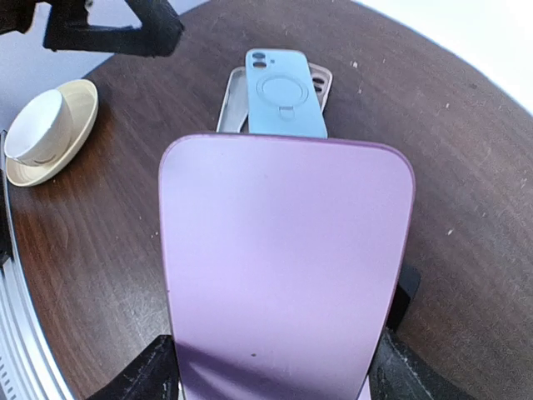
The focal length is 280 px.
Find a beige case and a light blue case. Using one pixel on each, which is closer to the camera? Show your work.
Beige case: at (228, 97), depth ≈ 33.2 cm
Light blue case: at (286, 91), depth ≈ 28.7 cm
Compare the depths: 28.7 < 33.2
Answer: light blue case
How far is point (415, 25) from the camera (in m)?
0.40
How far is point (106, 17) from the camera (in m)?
0.40
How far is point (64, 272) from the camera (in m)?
0.26
